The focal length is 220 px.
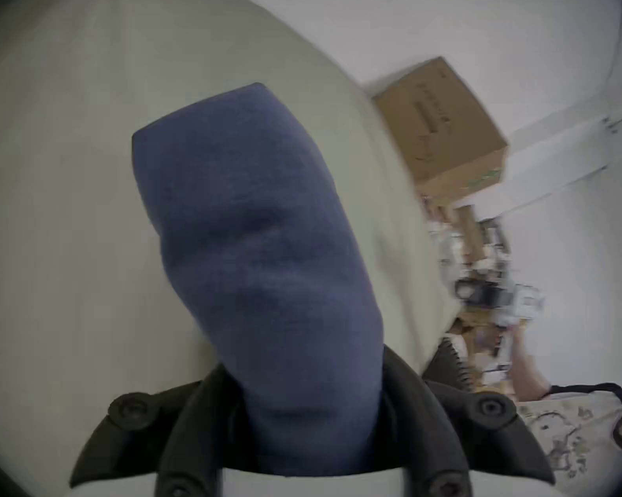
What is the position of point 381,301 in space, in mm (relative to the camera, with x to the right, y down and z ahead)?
(123, 95, 375)

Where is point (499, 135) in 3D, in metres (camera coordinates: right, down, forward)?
(0.808, -0.465, 0.645)

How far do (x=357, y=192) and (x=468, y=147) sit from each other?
2.444ft

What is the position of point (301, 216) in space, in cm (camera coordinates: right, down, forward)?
(-0.3, -0.9, 6.2)

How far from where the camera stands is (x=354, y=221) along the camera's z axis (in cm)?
38.6

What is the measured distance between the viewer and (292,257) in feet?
0.201

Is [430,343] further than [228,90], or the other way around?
[430,343]

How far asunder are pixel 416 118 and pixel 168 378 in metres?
1.243

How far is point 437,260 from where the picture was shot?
832 mm

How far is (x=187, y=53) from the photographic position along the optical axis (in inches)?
8.15

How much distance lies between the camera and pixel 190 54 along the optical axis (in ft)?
0.689

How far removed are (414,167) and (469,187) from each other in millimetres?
443

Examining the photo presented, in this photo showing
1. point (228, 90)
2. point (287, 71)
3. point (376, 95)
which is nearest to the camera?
point (228, 90)

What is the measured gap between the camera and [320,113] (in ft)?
1.441

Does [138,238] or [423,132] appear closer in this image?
[138,238]

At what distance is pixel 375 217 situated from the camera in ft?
1.521

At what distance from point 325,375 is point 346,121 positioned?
62.3 centimetres

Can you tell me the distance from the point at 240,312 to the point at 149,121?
0.228 m

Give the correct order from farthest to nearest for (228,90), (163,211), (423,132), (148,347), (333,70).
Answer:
(423,132) > (333,70) > (228,90) > (148,347) > (163,211)

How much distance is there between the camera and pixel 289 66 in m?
0.418

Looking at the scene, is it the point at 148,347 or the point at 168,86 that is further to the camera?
the point at 168,86

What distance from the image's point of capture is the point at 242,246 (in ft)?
0.194

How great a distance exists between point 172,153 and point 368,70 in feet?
4.023
